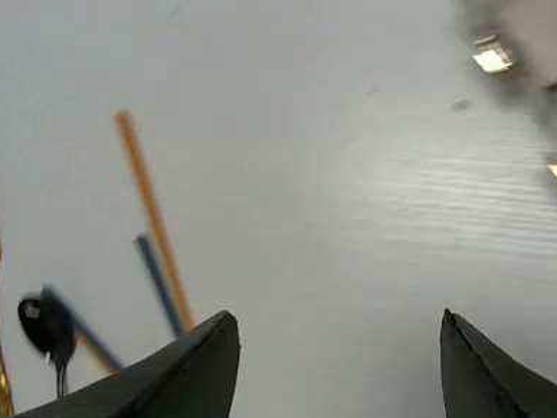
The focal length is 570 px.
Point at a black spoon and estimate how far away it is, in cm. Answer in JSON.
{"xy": [48, 325], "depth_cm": 38.5}
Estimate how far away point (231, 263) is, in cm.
37.0
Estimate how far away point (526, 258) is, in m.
0.323
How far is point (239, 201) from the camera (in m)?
0.367
